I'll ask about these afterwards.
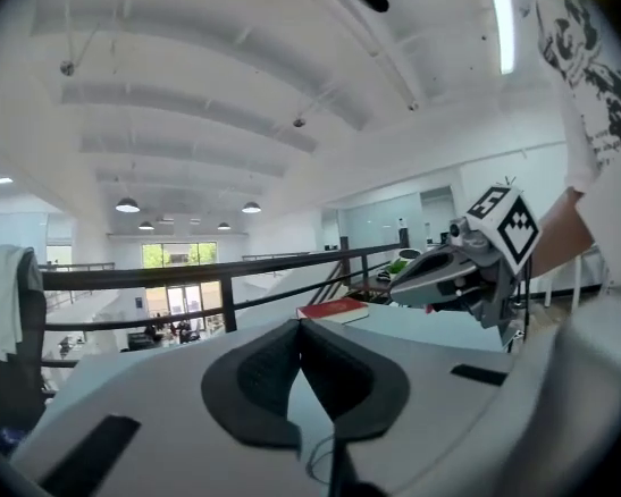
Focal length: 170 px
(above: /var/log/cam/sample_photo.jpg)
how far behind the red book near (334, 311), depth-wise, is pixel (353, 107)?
About 2.10 m further away.
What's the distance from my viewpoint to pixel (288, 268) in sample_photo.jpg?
It's roughly 1.11 m from the lens.
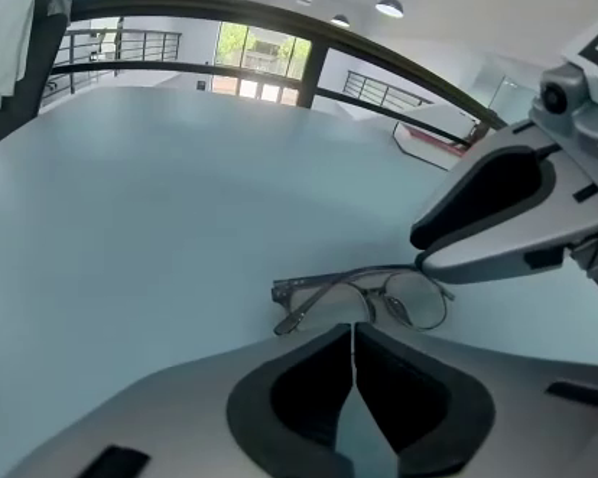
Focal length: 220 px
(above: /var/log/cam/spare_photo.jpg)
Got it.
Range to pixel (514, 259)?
Estimated at 0.07 m.
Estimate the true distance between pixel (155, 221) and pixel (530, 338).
Roughly 0.37 m.
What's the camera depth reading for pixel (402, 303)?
Maybe 0.15 m.
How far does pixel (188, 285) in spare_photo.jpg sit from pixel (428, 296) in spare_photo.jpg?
Roughly 0.19 m in a straight line.
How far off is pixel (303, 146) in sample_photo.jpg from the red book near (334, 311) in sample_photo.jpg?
Just about 4.56 m.
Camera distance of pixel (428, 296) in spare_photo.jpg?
The camera is 0.16 m from pixel (428, 296) in spare_photo.jpg.
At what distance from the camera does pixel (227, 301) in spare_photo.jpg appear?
Roughly 0.14 m from the viewpoint.
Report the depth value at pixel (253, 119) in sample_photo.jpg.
Estimated at 3.00 m.
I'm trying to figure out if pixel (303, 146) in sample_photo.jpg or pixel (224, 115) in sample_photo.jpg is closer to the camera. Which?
The closer one is pixel (224, 115) in sample_photo.jpg.
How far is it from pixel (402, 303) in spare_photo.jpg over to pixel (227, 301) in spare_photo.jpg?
It comes to 0.13 m.
